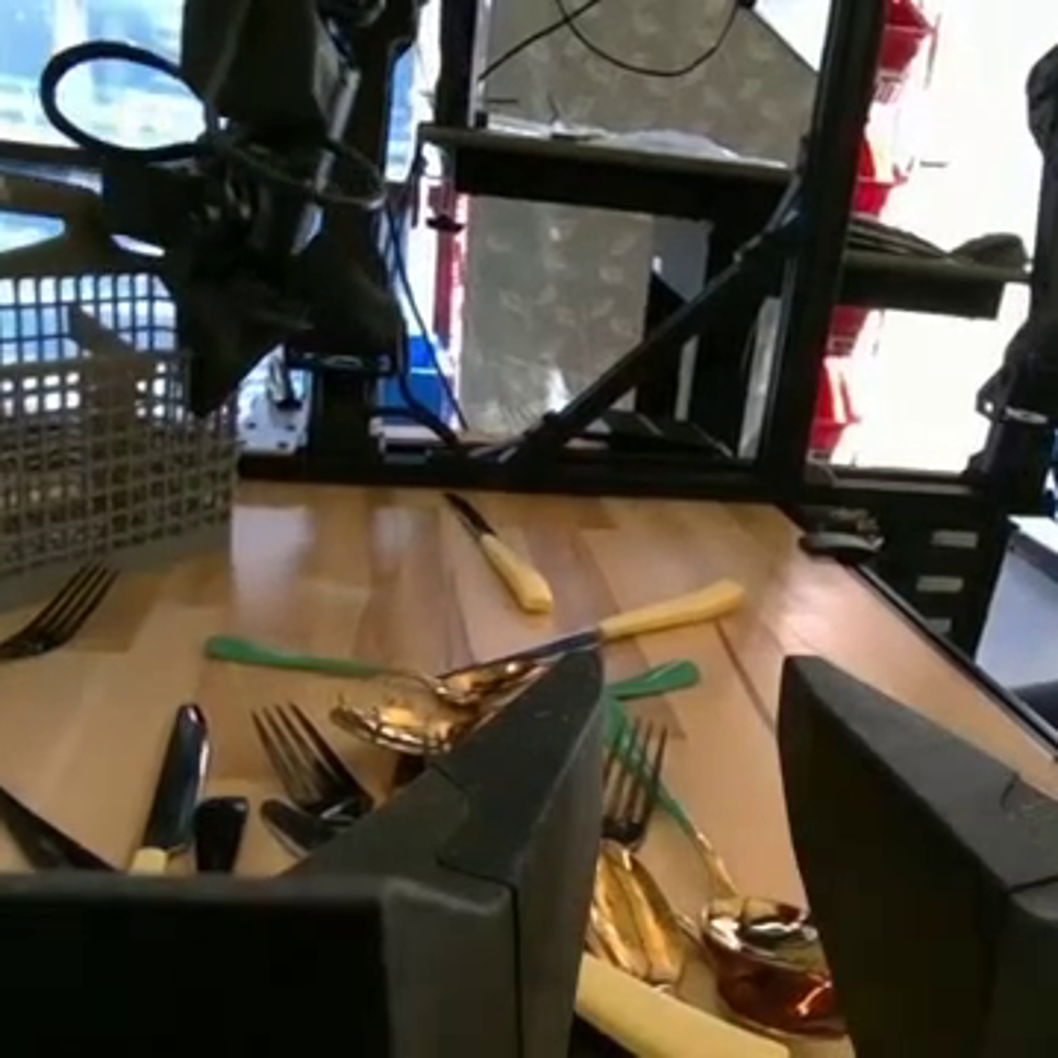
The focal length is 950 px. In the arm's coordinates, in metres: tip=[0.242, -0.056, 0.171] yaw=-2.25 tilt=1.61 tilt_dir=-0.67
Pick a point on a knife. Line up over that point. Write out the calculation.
Knife: pixel (183, 759)
Where the gripper would land: below the image
Error right in the image ≈ -0.169 m
Error up in the image ≈ 0.245 m
Image right, in the arm's axes = (cos(yaw), sin(yaw)) = (cos(-2.25), sin(-2.25)) = (-0.628, -0.778)
Image up, in the arm's axes = (-sin(yaw), cos(yaw)) = (0.778, -0.628)
Move = error right × image right + error up × image up = -0.169 × (-0.628, -0.778) + 0.245 × (0.778, -0.628) = (0.297, -0.022) m
Goal = tip + move = (0.242, -0.056) + (0.297, -0.022) = (0.539, -0.078) m
Length of the move = √(0.297² + (-0.022)²) = 0.298 m
Lined up to begin with (within 0.02 m)? 0.298 ≥ 0.02, so no
